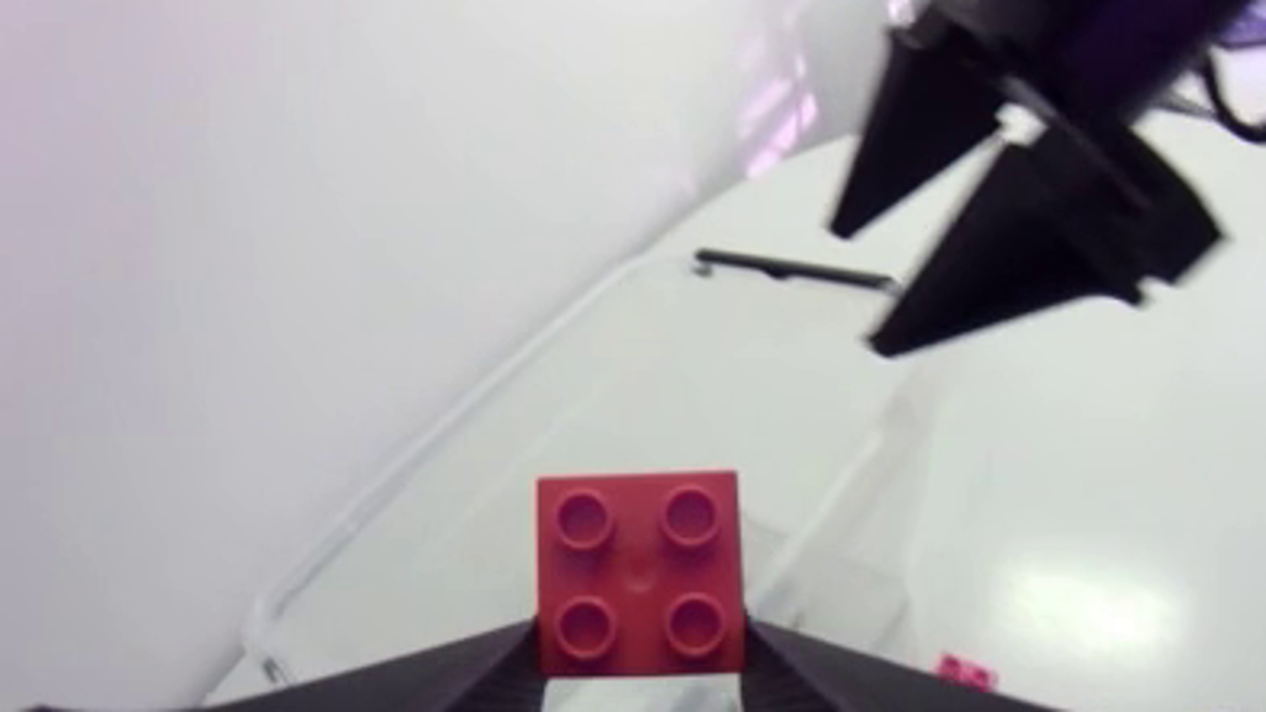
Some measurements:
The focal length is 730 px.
Operator: Estimate the distance between the camera and the held red brick. Measure in centimeters.
Robot: 10.3cm.
Operator: What's the minimum gripper opening that fits around the held red brick? Measure in centimeters.
Robot: 2.9cm.
